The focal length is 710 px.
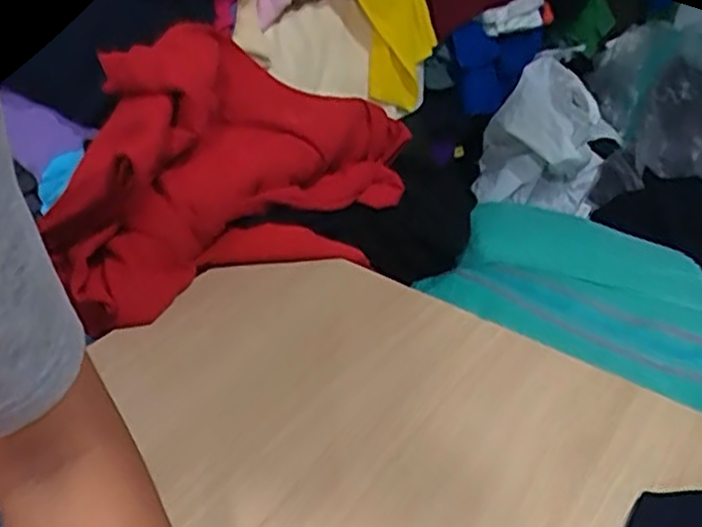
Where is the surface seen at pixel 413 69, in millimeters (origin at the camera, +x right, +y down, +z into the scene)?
(115, -354, 1294)

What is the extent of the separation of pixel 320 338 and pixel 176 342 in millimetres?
151

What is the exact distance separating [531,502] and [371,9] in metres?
0.913

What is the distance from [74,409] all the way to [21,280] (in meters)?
0.076

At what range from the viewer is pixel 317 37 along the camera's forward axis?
1.221 meters

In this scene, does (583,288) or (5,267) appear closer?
(5,267)

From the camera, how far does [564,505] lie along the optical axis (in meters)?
0.560

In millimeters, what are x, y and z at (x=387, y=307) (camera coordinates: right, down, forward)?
(41, 50, 804)

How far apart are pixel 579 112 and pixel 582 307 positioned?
1.888ft

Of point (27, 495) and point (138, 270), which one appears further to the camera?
point (138, 270)

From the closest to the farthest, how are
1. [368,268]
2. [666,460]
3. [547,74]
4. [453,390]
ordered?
[666,460], [453,390], [368,268], [547,74]

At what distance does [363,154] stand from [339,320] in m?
0.337

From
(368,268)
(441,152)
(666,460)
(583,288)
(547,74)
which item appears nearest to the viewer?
(666,460)

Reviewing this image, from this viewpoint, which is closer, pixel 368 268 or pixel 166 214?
pixel 166 214

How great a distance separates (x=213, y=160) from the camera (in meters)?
0.875

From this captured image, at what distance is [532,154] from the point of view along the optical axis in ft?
4.492

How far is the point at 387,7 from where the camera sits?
1217 mm

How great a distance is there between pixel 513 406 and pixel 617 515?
136 mm

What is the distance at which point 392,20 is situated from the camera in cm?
123.9

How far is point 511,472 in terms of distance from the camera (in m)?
0.601

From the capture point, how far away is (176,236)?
793 mm

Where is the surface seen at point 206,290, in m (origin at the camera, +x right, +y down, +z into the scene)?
(-0.165, 0.031, 0.810)

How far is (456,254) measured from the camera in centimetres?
111.1
